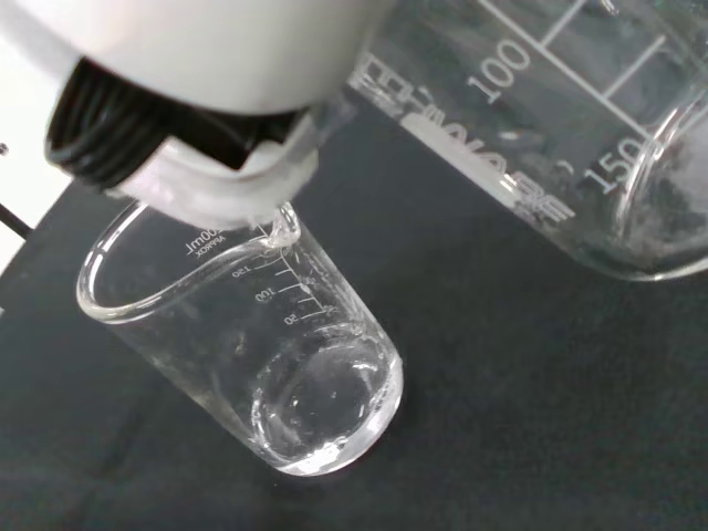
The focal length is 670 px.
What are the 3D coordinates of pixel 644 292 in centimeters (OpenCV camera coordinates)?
(9.6, 0.9, 22.8)

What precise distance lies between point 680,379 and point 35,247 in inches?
17.66

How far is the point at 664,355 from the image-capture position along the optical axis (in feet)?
0.685

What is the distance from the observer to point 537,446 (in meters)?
0.207

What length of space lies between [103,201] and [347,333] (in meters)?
0.334

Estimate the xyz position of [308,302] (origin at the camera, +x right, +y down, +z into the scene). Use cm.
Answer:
(-1.5, 1.1, 21.0)

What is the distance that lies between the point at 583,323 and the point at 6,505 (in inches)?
10.48

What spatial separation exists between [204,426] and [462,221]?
0.141 metres

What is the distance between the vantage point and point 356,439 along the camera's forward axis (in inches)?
9.20

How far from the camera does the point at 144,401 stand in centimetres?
31.5

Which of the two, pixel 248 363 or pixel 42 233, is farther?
pixel 42 233

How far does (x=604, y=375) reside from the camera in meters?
0.213

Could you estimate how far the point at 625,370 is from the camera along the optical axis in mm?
211

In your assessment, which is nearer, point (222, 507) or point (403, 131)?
point (222, 507)

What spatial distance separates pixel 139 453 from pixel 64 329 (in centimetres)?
13.8

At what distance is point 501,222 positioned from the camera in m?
0.284

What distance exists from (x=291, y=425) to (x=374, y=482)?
0.111 ft

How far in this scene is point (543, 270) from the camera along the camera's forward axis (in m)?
0.255

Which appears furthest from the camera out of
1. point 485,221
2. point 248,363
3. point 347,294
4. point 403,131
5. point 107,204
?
point 107,204

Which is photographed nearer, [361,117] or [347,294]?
[347,294]

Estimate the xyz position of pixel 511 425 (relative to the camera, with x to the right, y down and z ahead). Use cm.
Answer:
(4.9, 5.1, 21.7)

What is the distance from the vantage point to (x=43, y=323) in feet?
1.362

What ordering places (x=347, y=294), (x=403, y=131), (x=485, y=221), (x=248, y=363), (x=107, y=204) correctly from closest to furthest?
(x=248, y=363) → (x=347, y=294) → (x=485, y=221) → (x=403, y=131) → (x=107, y=204)
